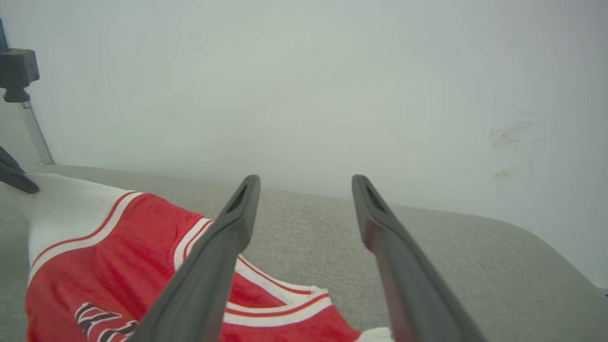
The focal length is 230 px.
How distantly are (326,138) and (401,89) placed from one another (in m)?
0.20

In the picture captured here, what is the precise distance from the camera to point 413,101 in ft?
1.66

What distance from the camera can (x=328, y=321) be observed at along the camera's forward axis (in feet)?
0.67

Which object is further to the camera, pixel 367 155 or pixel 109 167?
pixel 109 167

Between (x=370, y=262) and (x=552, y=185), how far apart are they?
565 millimetres

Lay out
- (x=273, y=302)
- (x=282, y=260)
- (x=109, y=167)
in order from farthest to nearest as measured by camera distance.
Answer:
(x=109, y=167) > (x=282, y=260) > (x=273, y=302)

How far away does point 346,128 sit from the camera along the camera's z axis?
0.56 meters

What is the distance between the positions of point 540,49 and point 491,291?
1.577 ft

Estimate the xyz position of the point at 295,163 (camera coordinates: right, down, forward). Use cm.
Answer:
(-2.2, -1.4, 61.4)

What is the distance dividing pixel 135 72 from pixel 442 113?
2.528ft

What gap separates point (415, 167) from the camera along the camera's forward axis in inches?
22.14

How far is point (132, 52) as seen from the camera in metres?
0.58

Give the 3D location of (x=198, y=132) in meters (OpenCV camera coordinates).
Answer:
(-0.289, -0.099, 0.632)

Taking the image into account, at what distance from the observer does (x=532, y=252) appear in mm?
324

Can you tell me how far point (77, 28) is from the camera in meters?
0.58

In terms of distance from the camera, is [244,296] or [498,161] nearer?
[244,296]

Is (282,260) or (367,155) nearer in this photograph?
(282,260)

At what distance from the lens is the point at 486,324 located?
0.22m

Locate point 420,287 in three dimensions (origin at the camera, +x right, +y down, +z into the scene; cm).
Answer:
(3.1, 3.2, 6.1)

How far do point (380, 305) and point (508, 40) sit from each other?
54.3 cm

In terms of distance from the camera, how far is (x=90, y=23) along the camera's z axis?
568 millimetres

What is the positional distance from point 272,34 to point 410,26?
0.947ft

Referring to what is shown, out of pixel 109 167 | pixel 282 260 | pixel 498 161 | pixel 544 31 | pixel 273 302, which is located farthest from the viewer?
pixel 109 167
